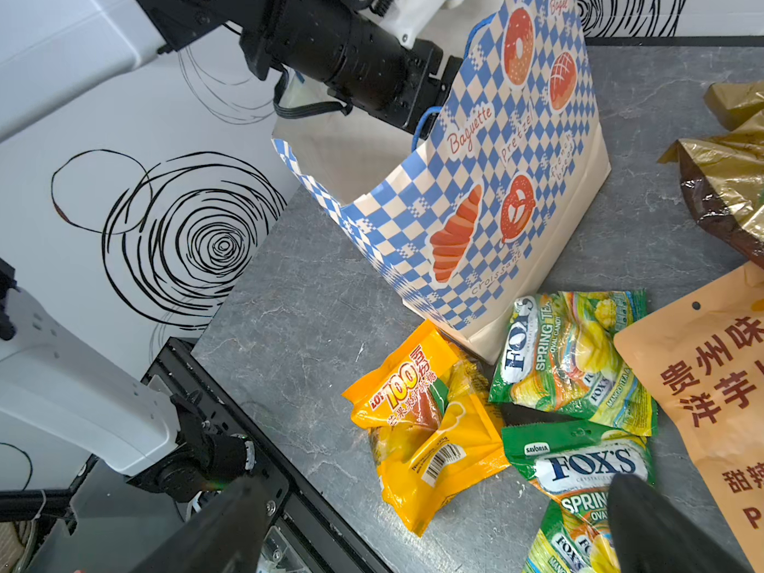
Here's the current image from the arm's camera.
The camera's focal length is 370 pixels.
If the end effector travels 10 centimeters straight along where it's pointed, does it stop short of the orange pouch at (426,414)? Yes.
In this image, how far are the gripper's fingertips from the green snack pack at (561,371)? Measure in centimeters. About 28.1 centimeters.
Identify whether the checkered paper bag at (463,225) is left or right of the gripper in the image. Right.
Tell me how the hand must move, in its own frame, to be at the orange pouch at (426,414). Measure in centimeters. Left 0.5 centimeters, then down 18.6 centimeters, then forward 20.9 centimeters.
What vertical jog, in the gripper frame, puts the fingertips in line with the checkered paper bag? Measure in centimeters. Up 0.3 centimeters.
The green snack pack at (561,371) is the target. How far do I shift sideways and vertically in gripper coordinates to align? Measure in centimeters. Right 12.3 centimeters, then down 13.8 centimeters.
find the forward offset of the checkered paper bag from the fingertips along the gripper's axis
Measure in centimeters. About 19.1 centimeters.
